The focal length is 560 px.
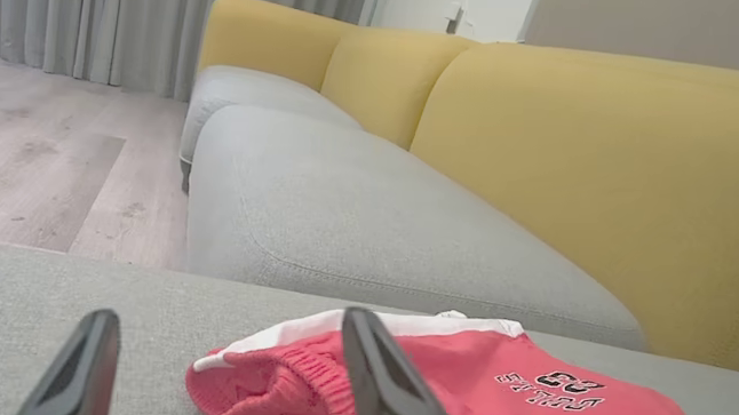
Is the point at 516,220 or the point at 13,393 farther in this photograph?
the point at 516,220

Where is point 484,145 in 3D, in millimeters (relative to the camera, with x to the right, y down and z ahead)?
(249, -135, 1402)

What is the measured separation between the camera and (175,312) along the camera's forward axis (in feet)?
1.122

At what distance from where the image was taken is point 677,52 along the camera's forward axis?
4.635 ft

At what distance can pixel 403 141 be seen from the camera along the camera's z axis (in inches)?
71.71

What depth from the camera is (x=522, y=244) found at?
91.6 cm

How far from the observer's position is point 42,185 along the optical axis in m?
1.446

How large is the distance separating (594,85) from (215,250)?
2.555 feet

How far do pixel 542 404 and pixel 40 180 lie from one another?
5.123 ft

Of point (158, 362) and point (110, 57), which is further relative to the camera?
point (110, 57)

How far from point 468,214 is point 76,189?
113.8 cm

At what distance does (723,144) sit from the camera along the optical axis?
0.867m

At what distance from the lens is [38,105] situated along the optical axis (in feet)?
7.551

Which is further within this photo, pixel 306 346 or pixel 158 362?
pixel 158 362

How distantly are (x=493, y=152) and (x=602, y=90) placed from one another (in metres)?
0.278

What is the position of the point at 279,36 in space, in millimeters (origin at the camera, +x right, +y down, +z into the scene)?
(-431, -813, 2754)

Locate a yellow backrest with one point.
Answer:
[684,178]

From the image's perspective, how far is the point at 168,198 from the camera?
5.508ft
